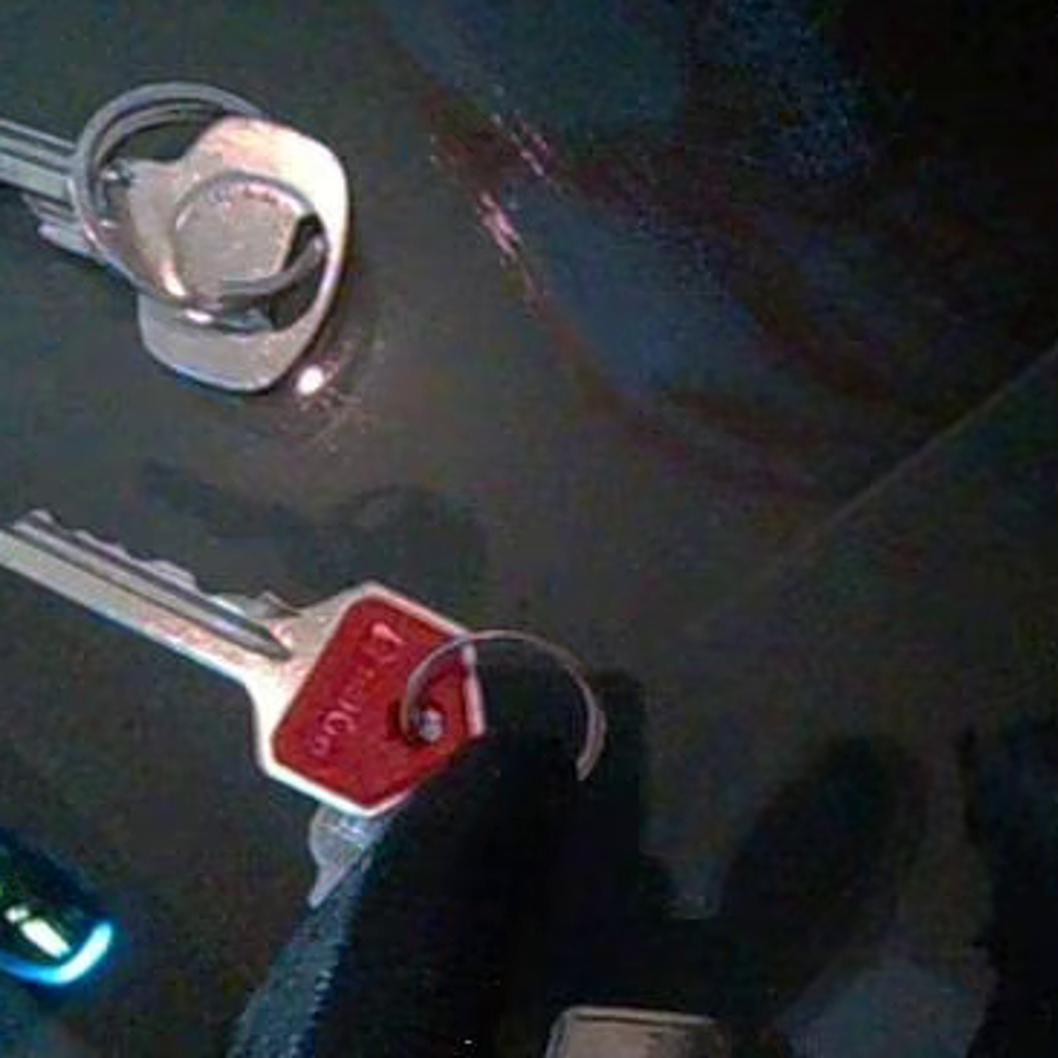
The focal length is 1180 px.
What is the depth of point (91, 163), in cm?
12.0
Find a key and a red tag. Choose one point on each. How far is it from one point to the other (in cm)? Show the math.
Key: pixel (322, 666), depth ≈ 11.1 cm
Red tag: pixel (342, 738), depth ≈ 11.0 cm
Gap across the image ≈ 0.7 cm
Depth gap = 11.1 - 11.0 = 0.1 cm
Straight-line distance = sqrt(gap across the image^2 + depth gap^2) = sqrt(0.7^2 + 0.1^2) = 0.7 cm
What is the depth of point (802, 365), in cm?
13.4
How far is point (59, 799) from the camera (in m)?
0.122
